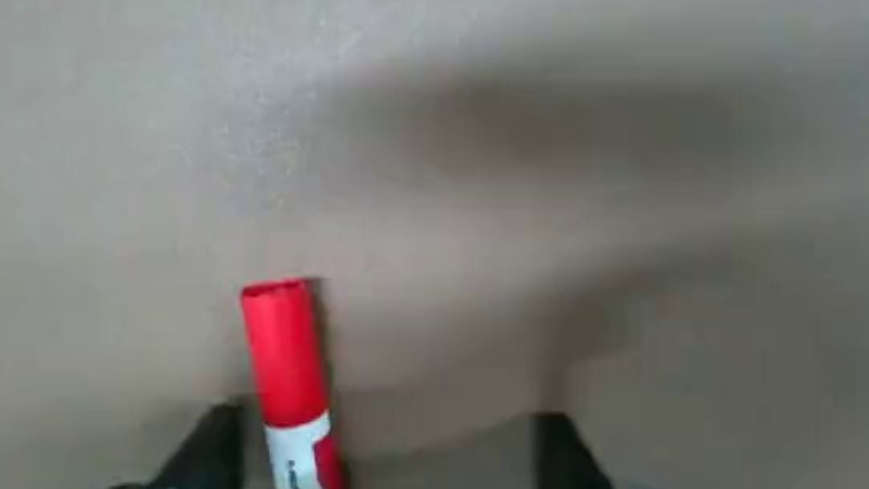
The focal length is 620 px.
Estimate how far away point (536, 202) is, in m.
0.13
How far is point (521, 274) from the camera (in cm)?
13.5
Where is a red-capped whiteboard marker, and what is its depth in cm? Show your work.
Position in the image: (274, 308)
Opposite edges: (268, 448), (333, 438)
Apparent size = √((333 − 268)² + (448 − 438)²) = 66 px
True size ≈ 1.4 cm
Depth = focal length × true size ÷ apparent size = 620 × 1.4 ÷ 66 = 13.2 cm
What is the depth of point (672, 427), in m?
0.14
